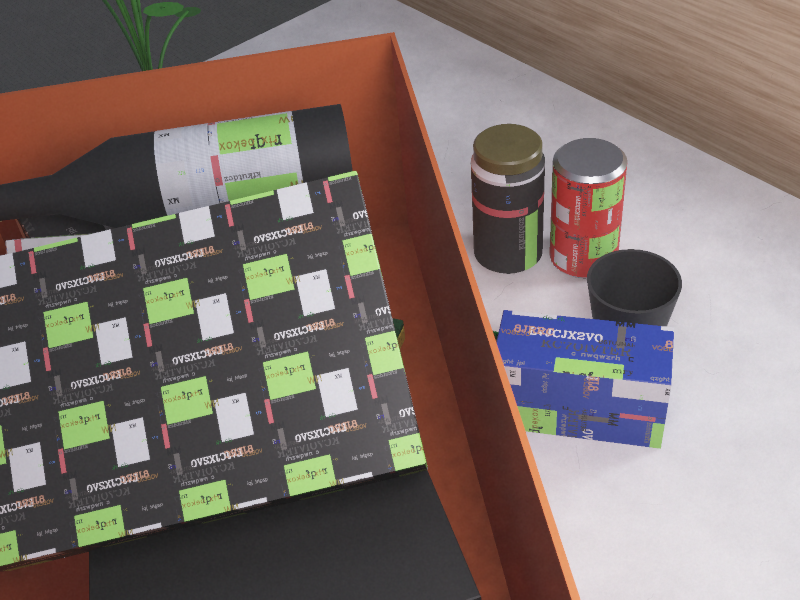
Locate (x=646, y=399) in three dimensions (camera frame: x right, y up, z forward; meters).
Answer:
(0.191, -0.077, 0.791)

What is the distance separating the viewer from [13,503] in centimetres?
62.0

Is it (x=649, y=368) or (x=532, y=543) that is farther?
(x=649, y=368)

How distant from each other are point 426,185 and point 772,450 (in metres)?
0.350

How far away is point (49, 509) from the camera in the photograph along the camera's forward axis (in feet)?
2.028

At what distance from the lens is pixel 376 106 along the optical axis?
0.949 meters

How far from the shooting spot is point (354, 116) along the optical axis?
3.125 feet

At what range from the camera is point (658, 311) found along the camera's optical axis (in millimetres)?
837

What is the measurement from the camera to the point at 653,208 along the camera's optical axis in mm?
1044

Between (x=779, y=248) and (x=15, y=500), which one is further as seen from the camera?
(x=779, y=248)

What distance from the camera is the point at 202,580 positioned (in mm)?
619

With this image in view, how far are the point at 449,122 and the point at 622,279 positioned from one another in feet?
1.183

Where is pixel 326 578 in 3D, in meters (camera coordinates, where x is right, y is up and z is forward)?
(-0.043, -0.165, 0.603)

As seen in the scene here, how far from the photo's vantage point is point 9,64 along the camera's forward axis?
104.73 inches

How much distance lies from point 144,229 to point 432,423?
318mm

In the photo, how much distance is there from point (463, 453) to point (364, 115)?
33.1cm

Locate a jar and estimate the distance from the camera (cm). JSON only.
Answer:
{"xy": [508, 198], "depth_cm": 91.8}

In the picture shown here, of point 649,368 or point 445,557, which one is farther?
point 649,368

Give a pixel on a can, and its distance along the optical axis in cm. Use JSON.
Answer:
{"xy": [586, 203], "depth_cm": 91.0}
